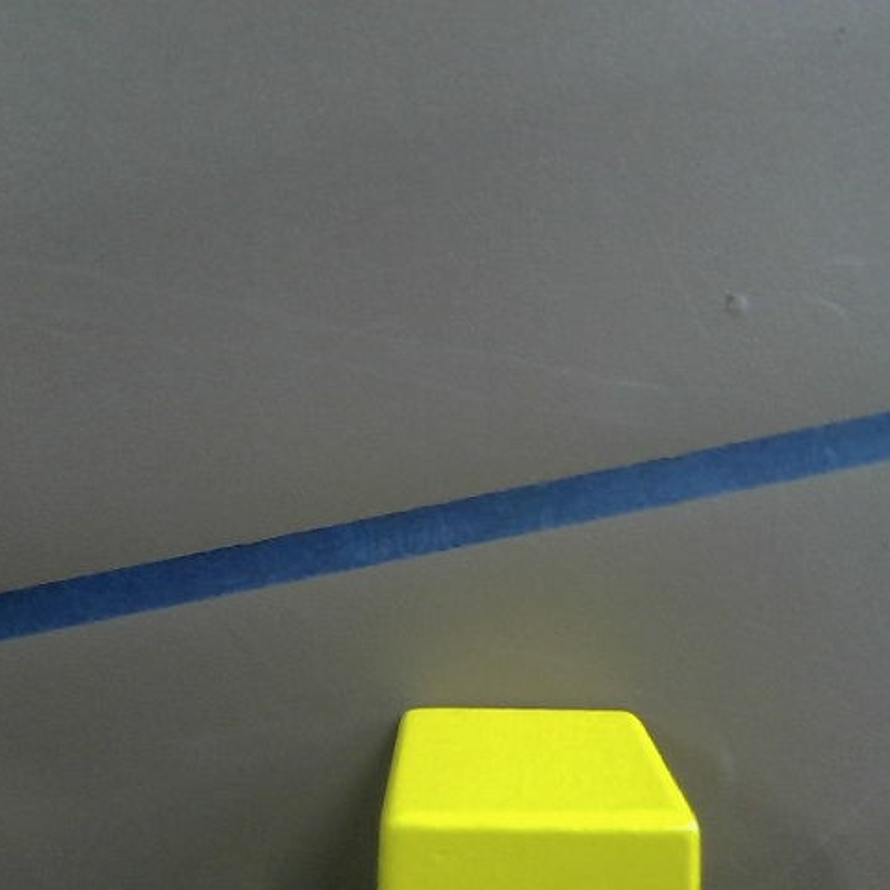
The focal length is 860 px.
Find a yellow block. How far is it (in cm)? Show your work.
Location: (507, 798)
Edge pixels: (386, 799), (683, 799)
Size in the image = 683 - 386 = 297 px
Real size ≈ 4.7 cm
Depth = focal length * real size / size in the image = 860 * 4.7 / 297 = 13.6 cm
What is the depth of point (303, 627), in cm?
17.8
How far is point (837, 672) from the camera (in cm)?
17.8
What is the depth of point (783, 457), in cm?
17.6
